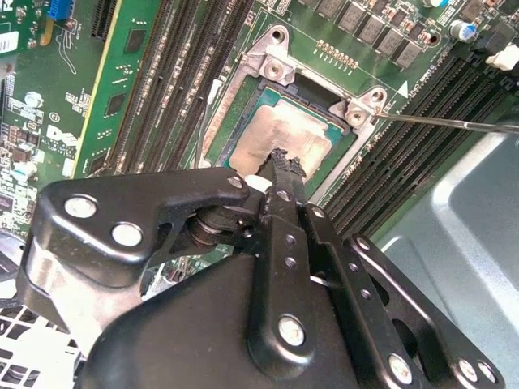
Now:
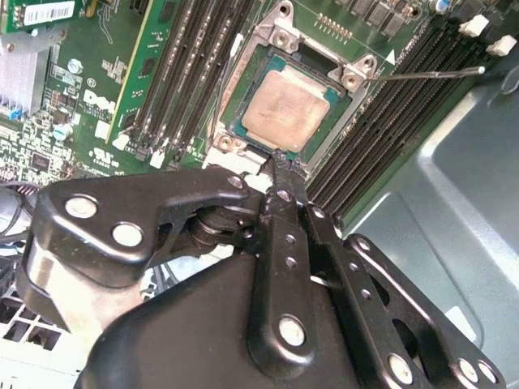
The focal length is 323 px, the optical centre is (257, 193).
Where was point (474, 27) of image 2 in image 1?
[506, 59]
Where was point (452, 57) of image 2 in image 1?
[475, 91]
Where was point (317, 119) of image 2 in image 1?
[317, 159]
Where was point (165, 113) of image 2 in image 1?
[141, 151]
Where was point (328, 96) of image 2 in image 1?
[329, 134]
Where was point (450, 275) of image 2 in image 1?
hidden
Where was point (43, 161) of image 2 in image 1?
[5, 201]
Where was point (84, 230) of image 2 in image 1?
on the gripper
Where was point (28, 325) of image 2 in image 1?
out of view
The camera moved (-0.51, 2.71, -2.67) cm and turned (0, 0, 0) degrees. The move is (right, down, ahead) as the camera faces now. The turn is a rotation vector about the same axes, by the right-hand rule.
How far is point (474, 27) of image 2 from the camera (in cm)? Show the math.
Match in image 1: (506, 59)
Lens distortion: small
Without the rotation = (506, 59) rotated by (0, 0, 0) degrees = (506, 59)
Shift in x = 506 - 474 = 32 px
Pixels from centre = 506 - 257 = 249 px
Depth = (focal length * move right - pixels from centre * move ahead) / shift = (323 * (-0.51) - 249 * (-2.67)) / 32 = (-164.73 - (-664.83)) / 32 = 500.1 / 32 = 15.6 cm
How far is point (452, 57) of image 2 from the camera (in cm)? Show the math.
Match in image 1: (475, 91)
Lens distortion: small
Without the rotation = (475, 91) rotated by (0, 0, 0) degrees = (475, 91)
Shift in y = 91 - 57 = 34 px
Pixels from centre = 91 - 193 = -102 px
Depth = (focal length * move down - pixels from centre * move ahead) / shift = (323 * 2.71 - (-102) * (-2.67)) / 34 = (875.33 - 272.34) / 34 = 602.99 / 34 = 17.7 cm
